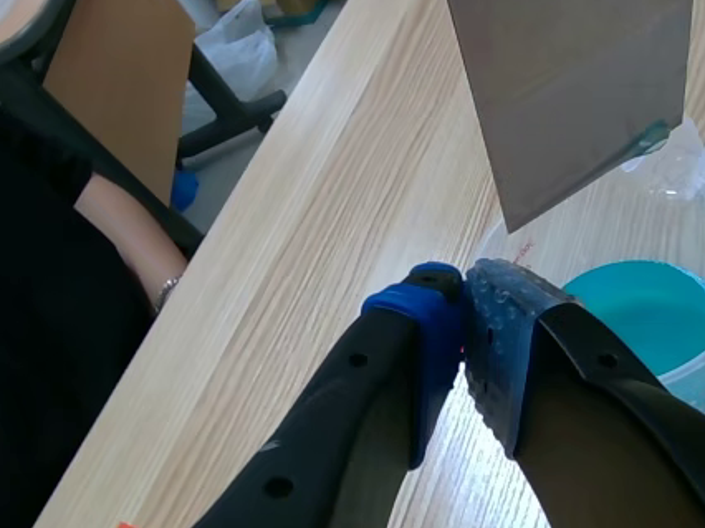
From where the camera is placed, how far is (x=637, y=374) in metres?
0.084

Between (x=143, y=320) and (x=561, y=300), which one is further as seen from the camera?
(x=143, y=320)

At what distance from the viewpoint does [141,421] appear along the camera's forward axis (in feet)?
1.291

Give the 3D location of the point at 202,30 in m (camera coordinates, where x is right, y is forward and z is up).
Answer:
(-0.462, 2.064, 0.726)

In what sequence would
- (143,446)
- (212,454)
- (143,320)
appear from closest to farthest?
(212,454) → (143,446) → (143,320)

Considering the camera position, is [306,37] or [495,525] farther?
[306,37]

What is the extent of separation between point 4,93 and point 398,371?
3.665ft

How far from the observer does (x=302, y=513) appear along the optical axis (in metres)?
0.065

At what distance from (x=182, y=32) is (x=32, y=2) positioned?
534 millimetres

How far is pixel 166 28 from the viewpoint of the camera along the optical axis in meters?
1.480

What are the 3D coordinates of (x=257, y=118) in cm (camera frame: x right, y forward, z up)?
(-26.1, 183.7, 40.5)

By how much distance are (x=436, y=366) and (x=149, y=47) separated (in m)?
1.420

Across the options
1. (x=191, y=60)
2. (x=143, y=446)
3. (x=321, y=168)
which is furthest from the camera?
(x=191, y=60)

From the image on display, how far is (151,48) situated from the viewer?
1.388m

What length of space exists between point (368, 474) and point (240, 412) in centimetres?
29.1

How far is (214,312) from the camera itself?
0.419m

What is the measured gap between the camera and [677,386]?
0.177 metres

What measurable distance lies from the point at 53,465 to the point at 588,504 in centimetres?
53.9

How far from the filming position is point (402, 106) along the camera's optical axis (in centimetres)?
45.0

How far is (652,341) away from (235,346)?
236mm

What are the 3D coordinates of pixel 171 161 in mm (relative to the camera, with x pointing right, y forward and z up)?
(-362, 1347, 207)

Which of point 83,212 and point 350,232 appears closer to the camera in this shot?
point 350,232

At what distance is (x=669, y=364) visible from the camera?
0.245m
